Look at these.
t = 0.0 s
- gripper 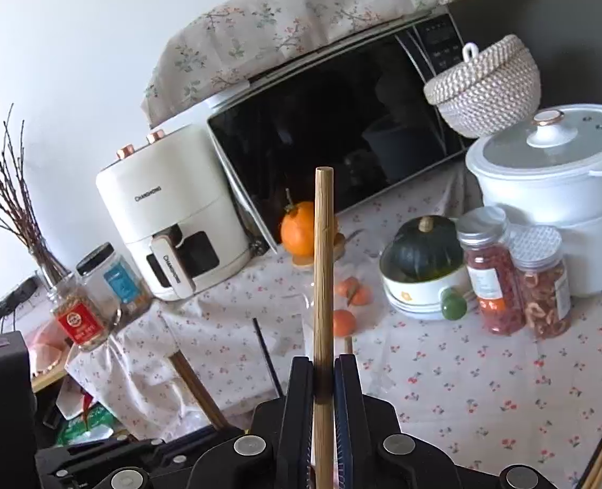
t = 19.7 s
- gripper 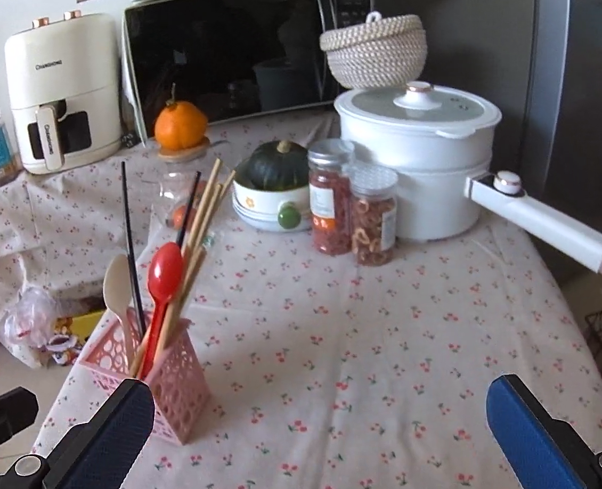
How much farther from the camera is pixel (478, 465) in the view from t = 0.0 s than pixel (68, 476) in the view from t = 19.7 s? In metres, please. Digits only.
0.239
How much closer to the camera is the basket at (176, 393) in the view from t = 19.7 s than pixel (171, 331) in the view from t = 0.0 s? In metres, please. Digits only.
0.418
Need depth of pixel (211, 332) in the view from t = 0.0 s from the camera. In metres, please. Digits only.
0.731
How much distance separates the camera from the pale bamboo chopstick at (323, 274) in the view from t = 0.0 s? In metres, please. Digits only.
0.131
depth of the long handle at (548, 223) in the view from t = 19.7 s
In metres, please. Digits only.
0.393
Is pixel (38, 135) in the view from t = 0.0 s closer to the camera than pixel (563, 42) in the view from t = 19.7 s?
no
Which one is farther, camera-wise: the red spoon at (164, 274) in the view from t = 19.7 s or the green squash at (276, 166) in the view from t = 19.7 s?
green squash
